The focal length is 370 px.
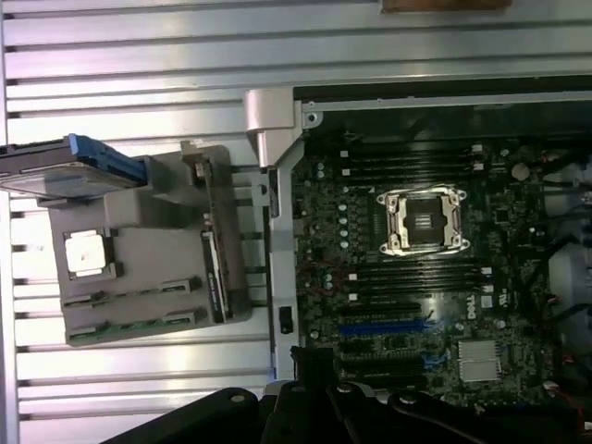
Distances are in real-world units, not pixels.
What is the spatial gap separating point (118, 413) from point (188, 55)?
0.43m

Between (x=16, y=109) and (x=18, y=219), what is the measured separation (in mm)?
133

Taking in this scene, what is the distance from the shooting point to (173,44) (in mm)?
436

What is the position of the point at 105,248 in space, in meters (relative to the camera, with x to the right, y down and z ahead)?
(-0.216, 0.025, 0.413)

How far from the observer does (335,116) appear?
0.28m

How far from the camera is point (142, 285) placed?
42.1 centimetres

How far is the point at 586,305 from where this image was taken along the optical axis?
0.39 m

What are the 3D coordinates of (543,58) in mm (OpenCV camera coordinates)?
(302, -204, 438)

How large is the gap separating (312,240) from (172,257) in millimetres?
163

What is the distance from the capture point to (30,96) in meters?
0.44

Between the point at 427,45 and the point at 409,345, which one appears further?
the point at 427,45

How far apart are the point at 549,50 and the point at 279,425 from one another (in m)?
0.54

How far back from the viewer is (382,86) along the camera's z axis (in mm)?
264

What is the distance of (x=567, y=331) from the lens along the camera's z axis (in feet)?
1.39

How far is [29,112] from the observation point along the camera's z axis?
0.44 metres

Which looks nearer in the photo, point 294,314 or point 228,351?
point 294,314

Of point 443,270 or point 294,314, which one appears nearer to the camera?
point 294,314

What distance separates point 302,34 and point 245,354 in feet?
1.27

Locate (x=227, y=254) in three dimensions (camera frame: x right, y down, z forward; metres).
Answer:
(-0.078, 0.033, 0.418)

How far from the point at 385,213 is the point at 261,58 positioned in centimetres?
23.6

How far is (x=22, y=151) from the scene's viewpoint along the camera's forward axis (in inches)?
10.86

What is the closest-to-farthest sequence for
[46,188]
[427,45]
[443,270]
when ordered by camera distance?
[46,188], [443,270], [427,45]

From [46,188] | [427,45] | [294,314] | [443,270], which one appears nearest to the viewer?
[294,314]
